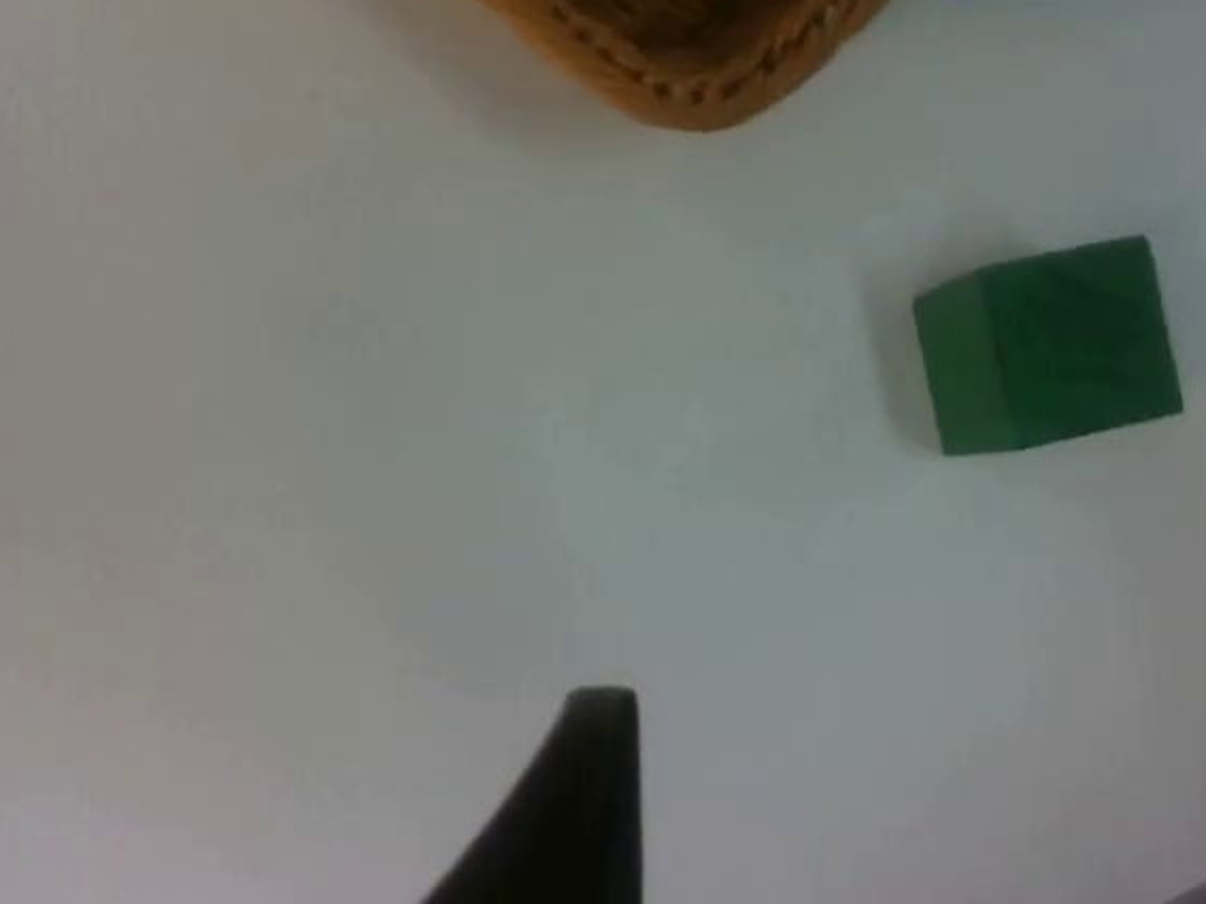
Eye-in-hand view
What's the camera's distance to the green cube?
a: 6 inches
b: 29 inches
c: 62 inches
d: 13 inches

d: 13 inches

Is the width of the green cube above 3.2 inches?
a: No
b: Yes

a: No

